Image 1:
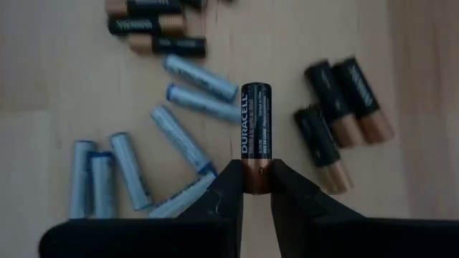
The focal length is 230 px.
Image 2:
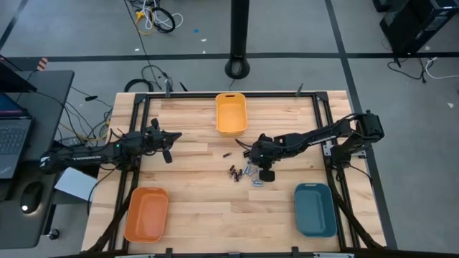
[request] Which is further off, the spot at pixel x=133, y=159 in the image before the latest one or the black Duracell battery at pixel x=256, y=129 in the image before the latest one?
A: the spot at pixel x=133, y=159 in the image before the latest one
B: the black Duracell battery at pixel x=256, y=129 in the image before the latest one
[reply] A: the spot at pixel x=133, y=159 in the image before the latest one
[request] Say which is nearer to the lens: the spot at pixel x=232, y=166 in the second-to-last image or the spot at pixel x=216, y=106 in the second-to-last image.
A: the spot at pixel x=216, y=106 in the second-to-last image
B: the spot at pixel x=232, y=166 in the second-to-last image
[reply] B: the spot at pixel x=232, y=166 in the second-to-last image
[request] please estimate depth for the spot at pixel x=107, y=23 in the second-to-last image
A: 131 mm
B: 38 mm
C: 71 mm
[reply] A: 131 mm
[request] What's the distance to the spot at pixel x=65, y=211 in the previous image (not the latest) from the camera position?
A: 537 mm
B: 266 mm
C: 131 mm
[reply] C: 131 mm
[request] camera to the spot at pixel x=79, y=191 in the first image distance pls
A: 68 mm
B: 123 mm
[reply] B: 123 mm
